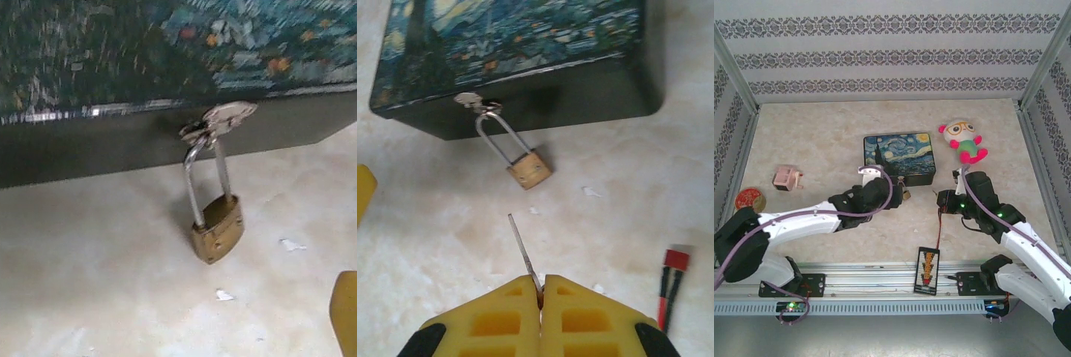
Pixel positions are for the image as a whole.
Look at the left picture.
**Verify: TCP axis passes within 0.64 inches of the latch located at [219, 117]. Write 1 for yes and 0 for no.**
0

